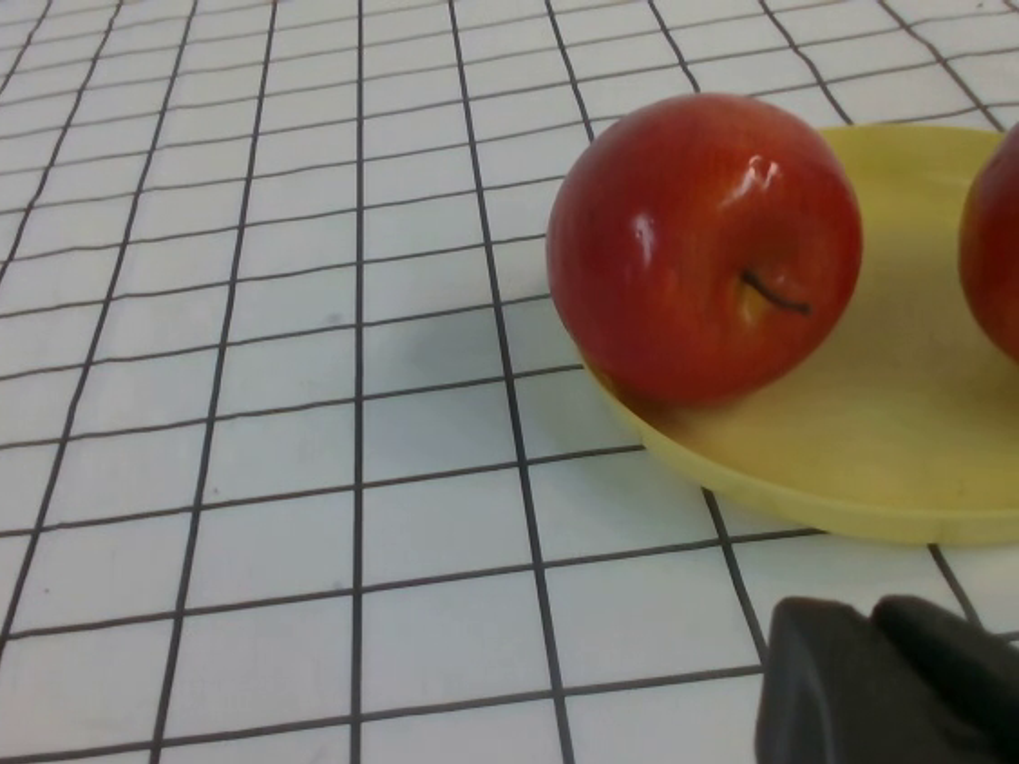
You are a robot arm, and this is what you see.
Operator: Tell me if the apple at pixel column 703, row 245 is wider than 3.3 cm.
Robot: yes
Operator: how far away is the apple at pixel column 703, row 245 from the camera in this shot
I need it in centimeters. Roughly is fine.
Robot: It's 27 cm away.
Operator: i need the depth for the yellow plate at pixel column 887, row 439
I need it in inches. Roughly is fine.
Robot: I'd estimate 12 in.
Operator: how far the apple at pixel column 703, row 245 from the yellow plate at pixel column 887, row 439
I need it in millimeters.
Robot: Roughly 81 mm in a straight line.
